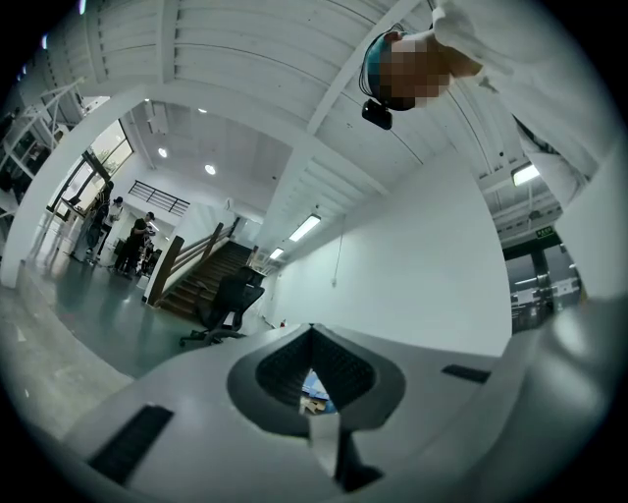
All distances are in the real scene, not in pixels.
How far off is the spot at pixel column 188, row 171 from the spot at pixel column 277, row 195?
661 cm

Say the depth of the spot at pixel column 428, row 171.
126 cm

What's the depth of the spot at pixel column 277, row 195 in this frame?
222 cm

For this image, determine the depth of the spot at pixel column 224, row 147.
432 cm

